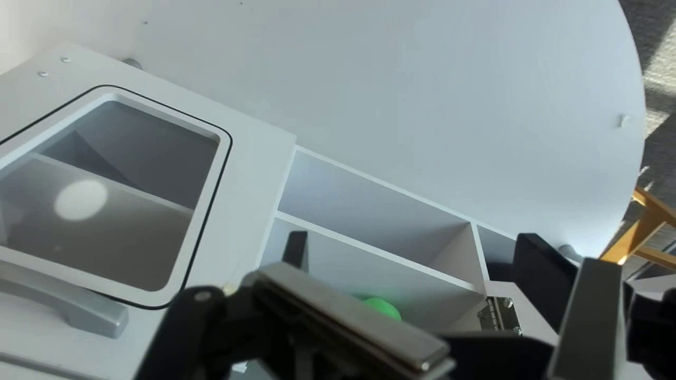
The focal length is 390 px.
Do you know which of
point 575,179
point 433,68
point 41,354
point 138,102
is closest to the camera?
point 41,354

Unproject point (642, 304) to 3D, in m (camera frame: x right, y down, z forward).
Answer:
(0.080, 0.029, 0.102)

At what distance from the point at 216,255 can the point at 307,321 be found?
0.734ft

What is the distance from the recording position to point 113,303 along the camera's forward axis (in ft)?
0.742

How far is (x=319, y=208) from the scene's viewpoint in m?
0.503

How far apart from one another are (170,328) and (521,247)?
13.3cm

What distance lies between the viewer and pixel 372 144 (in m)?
0.506

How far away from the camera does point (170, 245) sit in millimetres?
300

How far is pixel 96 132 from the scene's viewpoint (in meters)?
0.360

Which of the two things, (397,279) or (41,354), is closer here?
(41,354)

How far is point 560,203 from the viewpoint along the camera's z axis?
539mm

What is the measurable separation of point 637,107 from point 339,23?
0.353m

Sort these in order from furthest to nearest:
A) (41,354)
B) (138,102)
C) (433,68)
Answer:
(433,68)
(138,102)
(41,354)

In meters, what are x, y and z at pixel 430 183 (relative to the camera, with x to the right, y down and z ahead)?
(0.125, -0.012, 0.535)

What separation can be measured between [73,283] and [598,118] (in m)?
0.535

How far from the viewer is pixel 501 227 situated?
1.876 feet

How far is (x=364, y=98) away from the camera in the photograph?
0.468 metres

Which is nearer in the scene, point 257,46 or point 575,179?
point 257,46

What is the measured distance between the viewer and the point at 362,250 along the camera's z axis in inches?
14.67

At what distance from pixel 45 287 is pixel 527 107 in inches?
18.77

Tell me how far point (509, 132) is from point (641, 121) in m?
0.148

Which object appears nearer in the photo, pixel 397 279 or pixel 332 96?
pixel 397 279

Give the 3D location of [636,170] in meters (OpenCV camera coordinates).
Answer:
(0.381, -0.028, 0.498)
